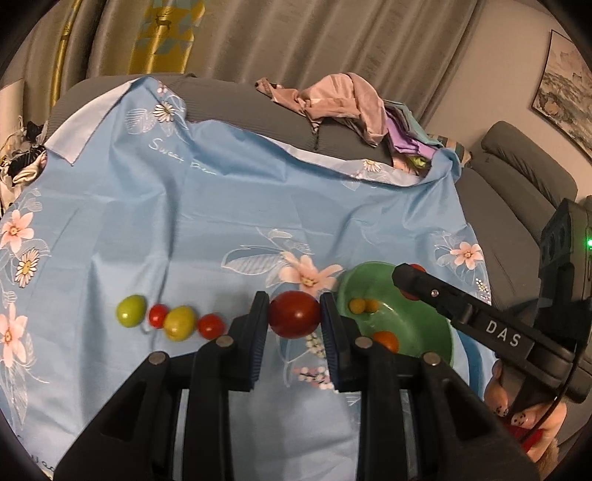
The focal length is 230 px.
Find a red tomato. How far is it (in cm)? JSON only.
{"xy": [294, 315], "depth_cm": 10.7}
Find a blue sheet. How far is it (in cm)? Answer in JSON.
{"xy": [229, 207], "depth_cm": 41.7}
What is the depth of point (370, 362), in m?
0.07
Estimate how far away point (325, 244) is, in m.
0.43
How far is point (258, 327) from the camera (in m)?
0.09
